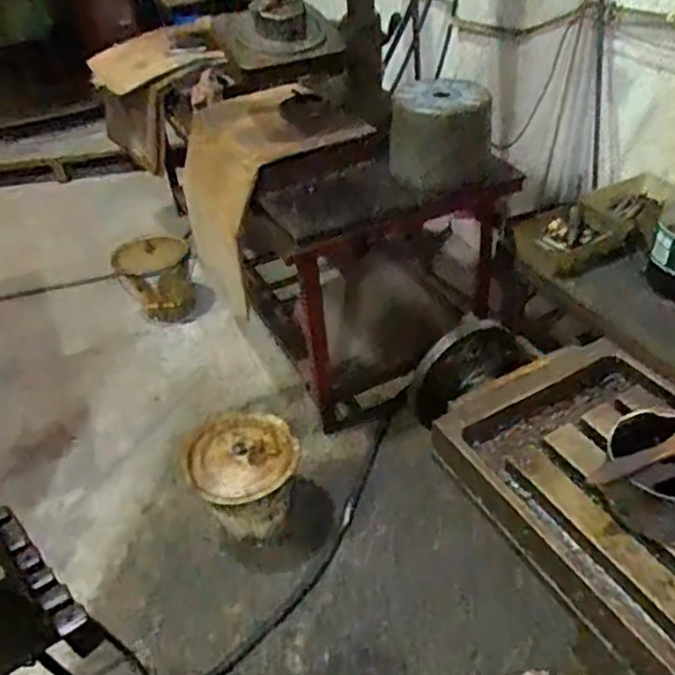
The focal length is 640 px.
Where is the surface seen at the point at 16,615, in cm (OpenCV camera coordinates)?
(-35.3, 30.7, 72.1)

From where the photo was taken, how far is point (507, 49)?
6.529ft

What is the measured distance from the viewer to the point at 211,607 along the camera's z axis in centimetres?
144.1

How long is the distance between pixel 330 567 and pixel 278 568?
12.4 centimetres

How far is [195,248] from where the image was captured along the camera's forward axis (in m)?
2.386

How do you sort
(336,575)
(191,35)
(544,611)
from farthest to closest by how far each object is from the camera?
(191,35)
(336,575)
(544,611)

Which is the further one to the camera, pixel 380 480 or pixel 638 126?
pixel 638 126

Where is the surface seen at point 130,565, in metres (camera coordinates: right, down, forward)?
(-0.490, 0.543, 1.545)

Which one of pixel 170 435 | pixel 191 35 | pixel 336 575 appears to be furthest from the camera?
pixel 191 35

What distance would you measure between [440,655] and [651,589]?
92.5 cm

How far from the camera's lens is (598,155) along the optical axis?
81.18 inches

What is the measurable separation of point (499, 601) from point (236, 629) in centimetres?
56.7

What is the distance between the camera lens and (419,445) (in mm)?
1695

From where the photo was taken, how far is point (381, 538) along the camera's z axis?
1513 millimetres

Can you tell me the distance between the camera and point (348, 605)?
4.506ft

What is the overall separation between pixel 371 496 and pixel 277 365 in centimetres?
54.2

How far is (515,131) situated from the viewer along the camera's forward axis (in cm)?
213.9

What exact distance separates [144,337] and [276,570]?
1128mm

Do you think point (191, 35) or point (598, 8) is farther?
point (191, 35)

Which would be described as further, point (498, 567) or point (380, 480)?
point (380, 480)

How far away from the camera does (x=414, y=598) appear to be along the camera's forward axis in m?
1.367

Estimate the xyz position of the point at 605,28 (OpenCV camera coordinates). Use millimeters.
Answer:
(790, -908, 1856)

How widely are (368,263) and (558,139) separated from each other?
0.783 metres
